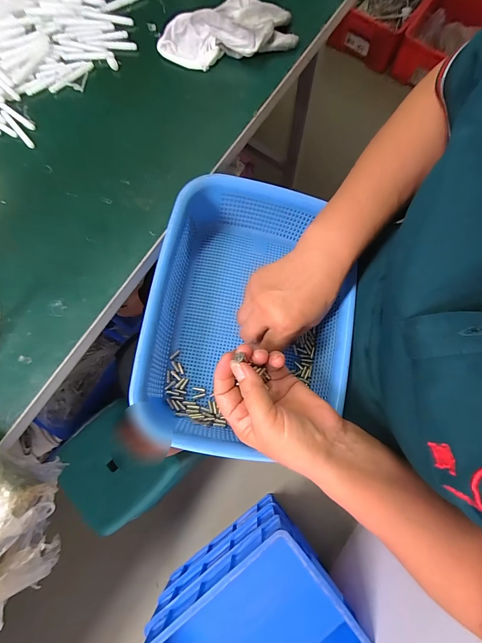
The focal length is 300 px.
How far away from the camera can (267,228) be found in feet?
1.319

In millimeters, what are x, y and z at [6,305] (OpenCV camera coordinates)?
(-237, -14, 325)

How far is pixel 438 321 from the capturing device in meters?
0.160

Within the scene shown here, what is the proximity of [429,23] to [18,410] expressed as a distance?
178.2 cm

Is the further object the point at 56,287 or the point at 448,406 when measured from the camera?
the point at 56,287

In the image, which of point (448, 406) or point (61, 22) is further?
point (61, 22)

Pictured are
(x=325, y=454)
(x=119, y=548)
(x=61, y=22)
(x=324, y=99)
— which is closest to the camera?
(x=325, y=454)

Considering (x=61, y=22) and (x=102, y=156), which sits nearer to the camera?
(x=102, y=156)

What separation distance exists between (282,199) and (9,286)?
30.7 cm

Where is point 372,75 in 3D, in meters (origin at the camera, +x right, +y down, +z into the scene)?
(0.568, -1.038, 1.335)

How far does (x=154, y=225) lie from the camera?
1.109 feet

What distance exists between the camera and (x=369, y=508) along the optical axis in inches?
9.21

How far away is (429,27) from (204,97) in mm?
1424

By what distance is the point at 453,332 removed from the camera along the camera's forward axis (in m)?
0.155

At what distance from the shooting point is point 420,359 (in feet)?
0.563

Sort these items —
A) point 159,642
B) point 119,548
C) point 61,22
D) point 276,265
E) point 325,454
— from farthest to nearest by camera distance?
point 119,548, point 159,642, point 61,22, point 276,265, point 325,454

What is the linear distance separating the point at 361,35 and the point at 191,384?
151.3 cm

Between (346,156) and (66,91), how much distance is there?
1.541 m

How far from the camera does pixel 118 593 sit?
96.5 centimetres

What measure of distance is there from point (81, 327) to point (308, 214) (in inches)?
11.07

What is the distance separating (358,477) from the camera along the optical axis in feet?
0.775

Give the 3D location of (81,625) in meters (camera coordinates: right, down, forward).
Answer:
(-0.493, 0.951, 0.908)

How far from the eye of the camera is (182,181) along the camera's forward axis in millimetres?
346
